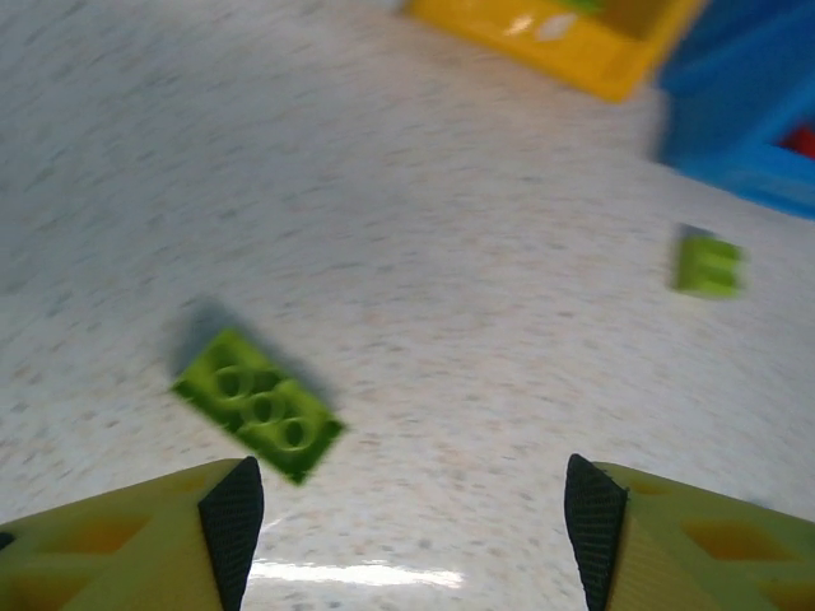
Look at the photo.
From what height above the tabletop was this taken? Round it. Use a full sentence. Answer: The lens's height over the tabletop is 0.22 metres.
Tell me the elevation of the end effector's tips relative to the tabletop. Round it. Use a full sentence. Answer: The tool tip's height over the tabletop is 0.13 metres.
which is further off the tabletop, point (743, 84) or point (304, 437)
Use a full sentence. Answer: The one that's higher is point (743, 84).
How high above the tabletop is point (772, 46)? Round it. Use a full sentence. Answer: Relative to the tabletop, the height of point (772, 46) is 0.07 metres.
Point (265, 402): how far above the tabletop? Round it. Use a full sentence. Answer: Relative to the tabletop, the height of point (265, 402) is 0.02 metres.
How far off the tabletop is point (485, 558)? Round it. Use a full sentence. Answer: Measured up from the tabletop, point (485, 558) is at 0.00 metres.
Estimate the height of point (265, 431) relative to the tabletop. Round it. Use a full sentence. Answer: Relative to the tabletop, the height of point (265, 431) is 0.02 metres.
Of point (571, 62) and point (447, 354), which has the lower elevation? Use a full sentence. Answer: The one that's lower is point (447, 354).
